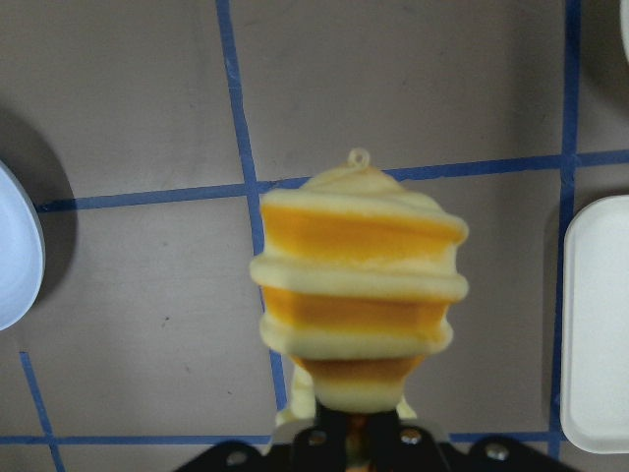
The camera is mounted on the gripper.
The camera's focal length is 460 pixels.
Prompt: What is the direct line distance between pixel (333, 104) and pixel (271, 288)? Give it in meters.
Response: 0.240 meters

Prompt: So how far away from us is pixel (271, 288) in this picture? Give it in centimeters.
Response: 13.0 centimeters

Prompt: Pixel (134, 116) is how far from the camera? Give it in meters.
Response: 0.360 meters

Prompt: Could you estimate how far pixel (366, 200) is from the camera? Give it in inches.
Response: 5.0 inches

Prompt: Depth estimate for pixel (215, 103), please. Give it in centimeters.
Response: 35.0 centimeters

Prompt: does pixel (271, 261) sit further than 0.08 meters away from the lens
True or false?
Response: True

